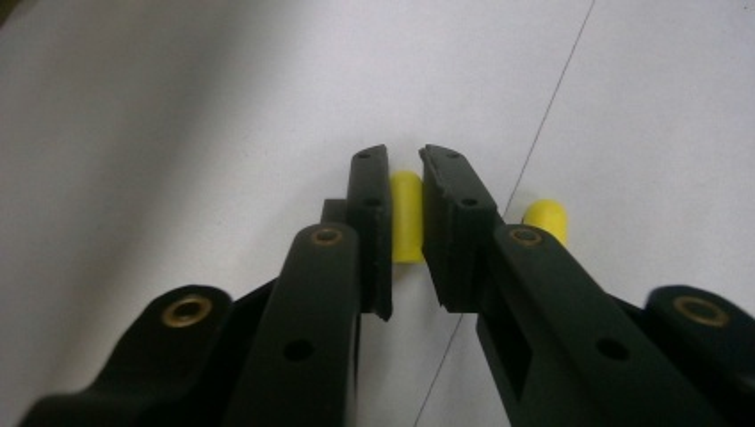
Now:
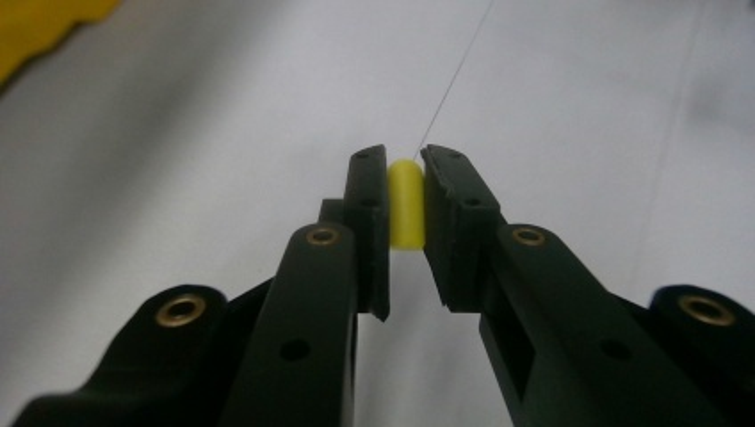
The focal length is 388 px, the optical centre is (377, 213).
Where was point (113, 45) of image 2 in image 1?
out of view
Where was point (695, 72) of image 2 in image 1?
out of view
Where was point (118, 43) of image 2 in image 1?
out of view
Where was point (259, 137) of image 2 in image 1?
[326, 113]
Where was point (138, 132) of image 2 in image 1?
[164, 110]
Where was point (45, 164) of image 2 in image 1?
[49, 158]
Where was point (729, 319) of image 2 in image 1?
on the gripper
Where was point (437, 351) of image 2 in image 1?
hidden
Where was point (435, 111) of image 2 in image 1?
[559, 69]
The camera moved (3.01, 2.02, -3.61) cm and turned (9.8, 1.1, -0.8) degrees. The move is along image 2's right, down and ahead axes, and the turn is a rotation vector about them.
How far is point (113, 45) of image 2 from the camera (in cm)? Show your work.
Same point in image 1: out of view, so can't triangulate
Estimated depth ~ 16.4 cm
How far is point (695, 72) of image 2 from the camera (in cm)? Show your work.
Same point in image 1: out of view, so can't triangulate
Estimated depth ~ 17.5 cm
